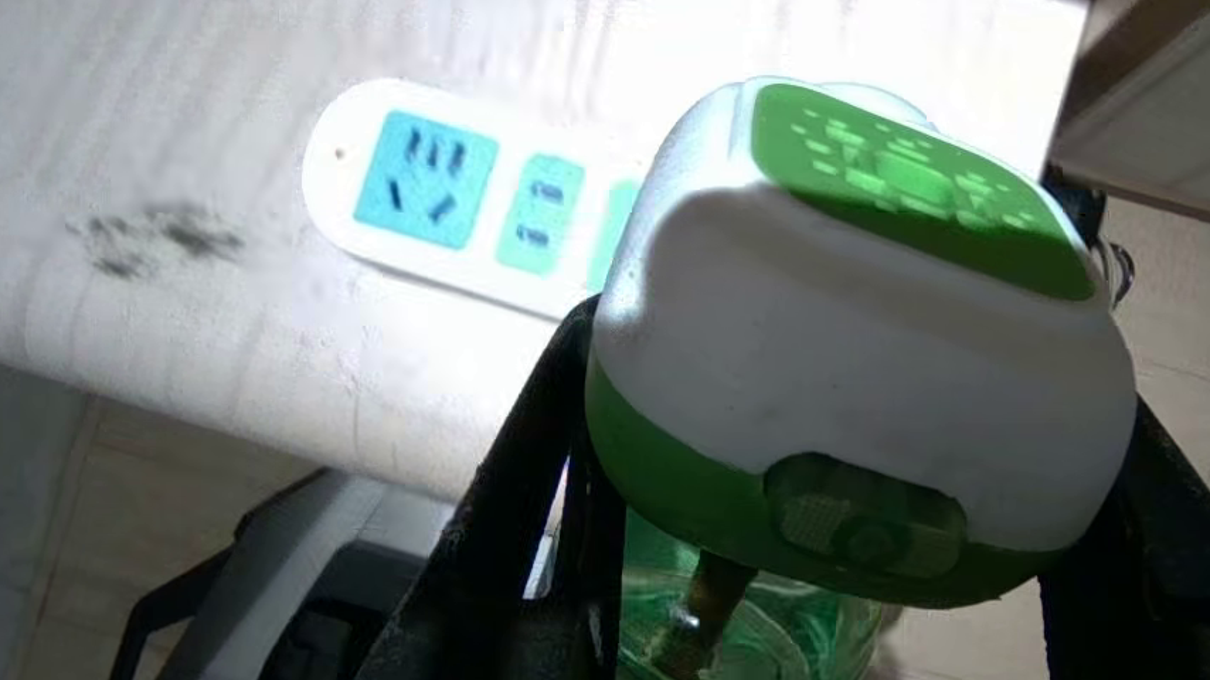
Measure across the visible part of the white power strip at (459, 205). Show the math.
Physical size ≈ 5.6 cm
Edge pixels: (434, 280), (492, 110)
Size in pixels = √((492 - 434)² + (280 - 110)²) = 180 px
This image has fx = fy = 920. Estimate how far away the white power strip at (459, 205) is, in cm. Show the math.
Distance from the camera = focal length · physical size / size in pixels = 920 · 5.6 / 180 = 28.6 cm
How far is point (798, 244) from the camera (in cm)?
8.4
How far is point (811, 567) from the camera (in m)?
0.091
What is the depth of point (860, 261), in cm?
8.5
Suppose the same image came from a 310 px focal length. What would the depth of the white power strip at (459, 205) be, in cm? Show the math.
Distance from the camera = focal length · physical size / size in pixels = 310 · 5.6 / 180 = 9.6 cm
